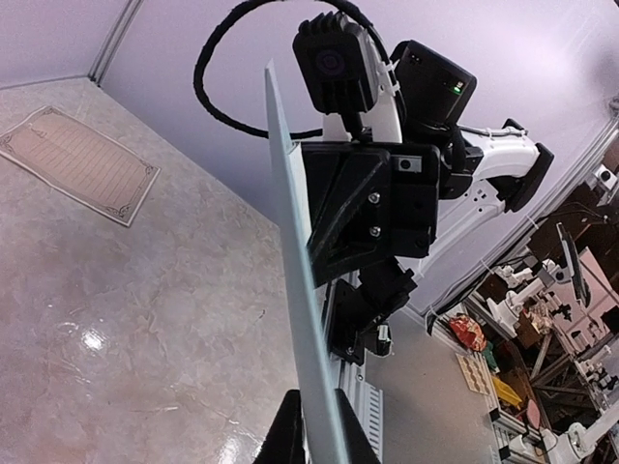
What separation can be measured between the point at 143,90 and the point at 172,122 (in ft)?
0.369

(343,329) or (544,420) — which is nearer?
(343,329)

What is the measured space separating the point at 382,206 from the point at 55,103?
0.623m

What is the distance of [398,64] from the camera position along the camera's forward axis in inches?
9.03

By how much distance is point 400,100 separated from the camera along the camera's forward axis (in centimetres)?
19.6

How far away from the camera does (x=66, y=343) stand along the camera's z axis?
25.5cm

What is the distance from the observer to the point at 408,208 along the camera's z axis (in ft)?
0.634

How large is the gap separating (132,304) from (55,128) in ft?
1.135

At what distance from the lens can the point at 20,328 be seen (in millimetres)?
228

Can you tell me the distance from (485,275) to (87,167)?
833 mm

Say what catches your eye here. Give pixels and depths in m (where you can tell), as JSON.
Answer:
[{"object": "black cable", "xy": [200, 72]}, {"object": "green light", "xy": [456, 89], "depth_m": 0.226}]

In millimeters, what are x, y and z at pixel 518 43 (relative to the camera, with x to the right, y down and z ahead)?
(426, -386, 535)

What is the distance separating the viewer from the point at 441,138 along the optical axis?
25.4 centimetres

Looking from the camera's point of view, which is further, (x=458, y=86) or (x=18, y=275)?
(x=18, y=275)

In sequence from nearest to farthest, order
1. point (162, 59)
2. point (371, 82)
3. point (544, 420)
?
point (371, 82)
point (162, 59)
point (544, 420)

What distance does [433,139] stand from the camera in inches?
9.86

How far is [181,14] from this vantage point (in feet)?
1.976

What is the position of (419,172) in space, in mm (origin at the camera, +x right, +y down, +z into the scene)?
(63, -35, 189)
